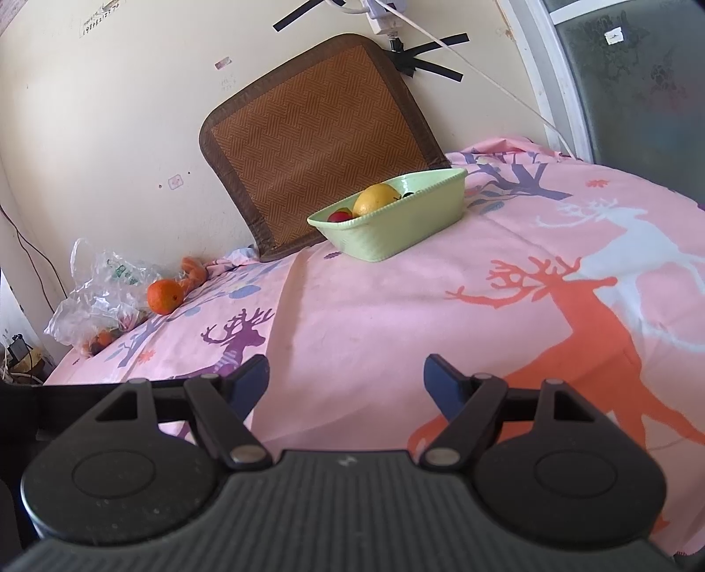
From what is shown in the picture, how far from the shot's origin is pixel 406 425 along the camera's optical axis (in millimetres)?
154

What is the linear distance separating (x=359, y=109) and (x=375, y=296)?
0.398m

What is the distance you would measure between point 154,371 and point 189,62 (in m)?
0.569

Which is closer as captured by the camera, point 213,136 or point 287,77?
point 287,77

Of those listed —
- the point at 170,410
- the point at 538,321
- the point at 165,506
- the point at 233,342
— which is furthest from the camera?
the point at 233,342

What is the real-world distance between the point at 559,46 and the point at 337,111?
16.56 inches

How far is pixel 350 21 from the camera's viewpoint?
0.461 meters

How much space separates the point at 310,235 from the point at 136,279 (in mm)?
383

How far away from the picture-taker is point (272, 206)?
1.972ft

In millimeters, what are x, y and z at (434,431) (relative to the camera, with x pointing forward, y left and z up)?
(145, -44, -73)

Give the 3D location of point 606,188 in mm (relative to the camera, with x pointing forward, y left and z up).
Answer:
(267, -292, 104)

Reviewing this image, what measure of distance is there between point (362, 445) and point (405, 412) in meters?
0.029

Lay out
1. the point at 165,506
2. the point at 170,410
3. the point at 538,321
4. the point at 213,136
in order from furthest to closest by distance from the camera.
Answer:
the point at 213,136 → the point at 538,321 → the point at 170,410 → the point at 165,506

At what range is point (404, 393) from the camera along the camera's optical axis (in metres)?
0.173

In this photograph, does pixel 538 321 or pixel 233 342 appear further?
pixel 233 342

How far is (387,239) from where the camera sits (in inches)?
12.75

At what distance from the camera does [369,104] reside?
51.4cm

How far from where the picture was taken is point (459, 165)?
531 millimetres

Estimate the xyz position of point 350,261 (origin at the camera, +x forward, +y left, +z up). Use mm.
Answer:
(377, -8, 24)

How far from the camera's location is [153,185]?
596 mm

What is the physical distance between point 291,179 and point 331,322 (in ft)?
1.284

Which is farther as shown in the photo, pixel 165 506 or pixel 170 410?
pixel 170 410

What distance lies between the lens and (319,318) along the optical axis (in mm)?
279
